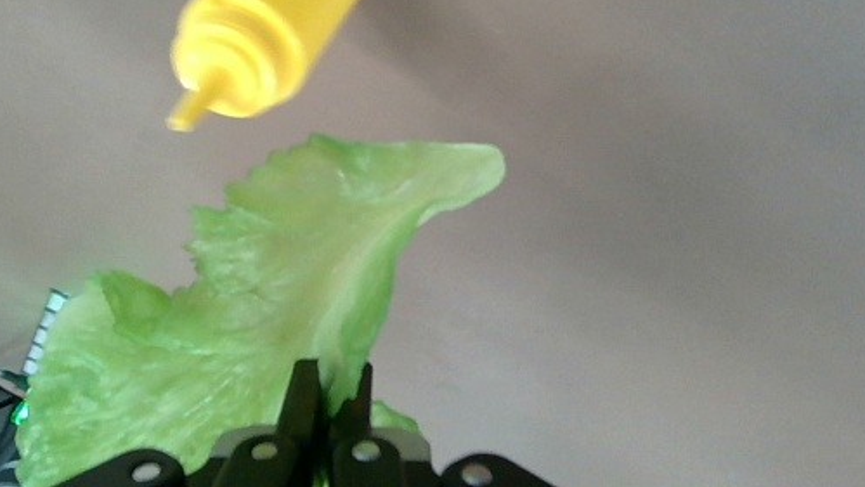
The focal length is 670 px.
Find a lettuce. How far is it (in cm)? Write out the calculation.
Location: (146, 368)
Opposite edges: (20, 475), (497, 151)
Apparent size = √((497 − 20)² + (475 − 151)²) = 577 px
Actual size ≈ 15.9 cm
Depth = focal length × actual size ÷ apparent size = 670 × 15.9 ÷ 577 = 18.5 cm
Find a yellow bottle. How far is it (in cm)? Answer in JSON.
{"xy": [255, 30], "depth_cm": 22.4}
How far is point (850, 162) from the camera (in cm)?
33.9
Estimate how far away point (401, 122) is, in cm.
39.9
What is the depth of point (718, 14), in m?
0.313
